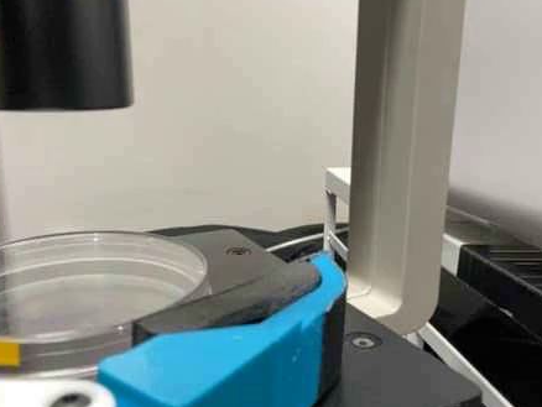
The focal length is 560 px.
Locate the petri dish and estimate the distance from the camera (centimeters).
x=58, y=298, 16.9 centimeters
